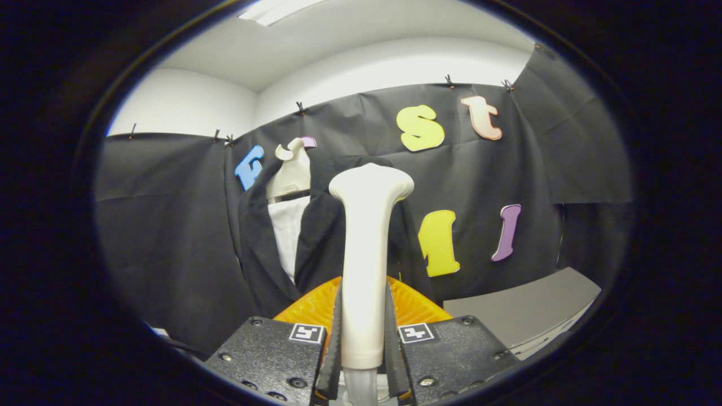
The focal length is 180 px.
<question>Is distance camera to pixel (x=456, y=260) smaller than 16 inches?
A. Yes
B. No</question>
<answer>B. No</answer>
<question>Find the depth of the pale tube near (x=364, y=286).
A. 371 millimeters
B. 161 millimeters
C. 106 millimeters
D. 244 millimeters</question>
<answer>C. 106 millimeters</answer>
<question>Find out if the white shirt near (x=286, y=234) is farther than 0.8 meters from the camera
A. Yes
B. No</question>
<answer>B. No</answer>
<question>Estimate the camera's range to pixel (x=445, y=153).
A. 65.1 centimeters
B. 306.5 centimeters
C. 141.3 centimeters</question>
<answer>A. 65.1 centimeters</answer>
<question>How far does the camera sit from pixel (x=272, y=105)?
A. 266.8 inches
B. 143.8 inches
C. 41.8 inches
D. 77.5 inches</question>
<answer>C. 41.8 inches</answer>
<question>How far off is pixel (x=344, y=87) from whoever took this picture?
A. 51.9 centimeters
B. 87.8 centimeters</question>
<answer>B. 87.8 centimeters</answer>
